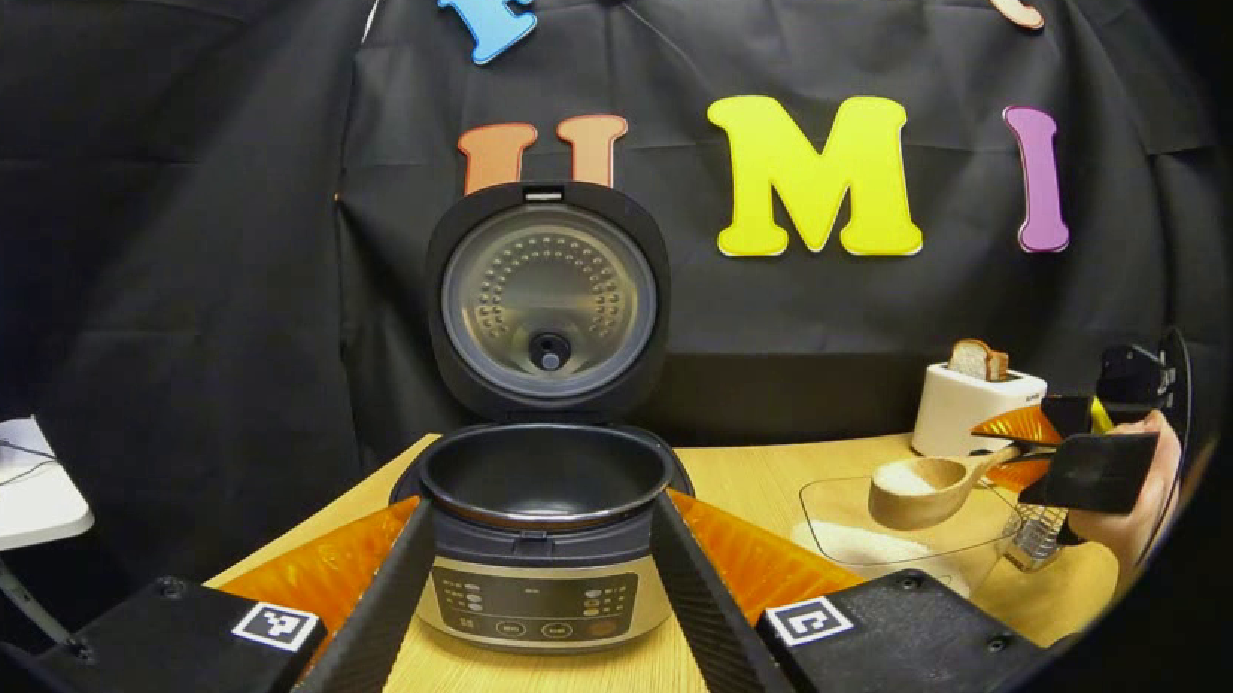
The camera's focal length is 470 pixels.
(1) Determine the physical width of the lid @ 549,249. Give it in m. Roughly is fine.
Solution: 0.21 m
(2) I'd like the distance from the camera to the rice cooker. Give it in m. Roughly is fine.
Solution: 0.40 m
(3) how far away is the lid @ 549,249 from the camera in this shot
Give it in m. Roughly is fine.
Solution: 0.41 m
